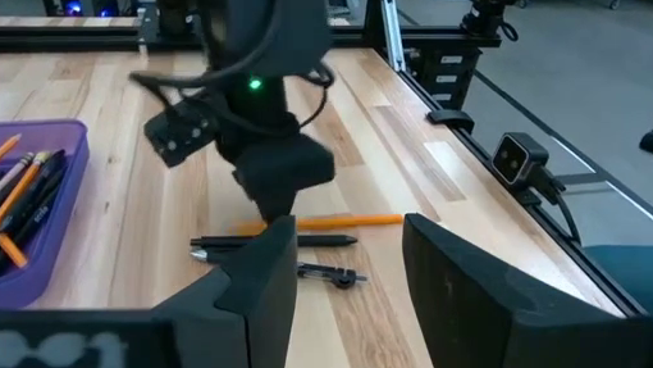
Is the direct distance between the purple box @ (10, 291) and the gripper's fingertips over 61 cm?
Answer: nope
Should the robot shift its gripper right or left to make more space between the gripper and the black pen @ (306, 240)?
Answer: right
